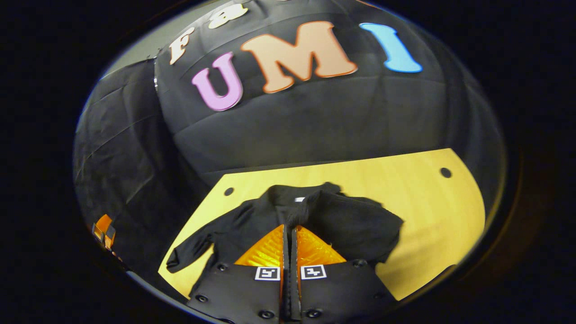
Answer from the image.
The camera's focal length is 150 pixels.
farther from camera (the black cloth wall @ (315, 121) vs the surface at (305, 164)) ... The surface at (305, 164).
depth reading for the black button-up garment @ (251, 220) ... 41 centimetres.
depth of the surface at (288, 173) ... 57 centimetres.
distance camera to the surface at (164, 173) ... 72 centimetres.
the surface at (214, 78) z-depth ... 47 centimetres.
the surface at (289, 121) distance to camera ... 55 centimetres.
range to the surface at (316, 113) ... 50 centimetres.
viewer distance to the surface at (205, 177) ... 95 centimetres.
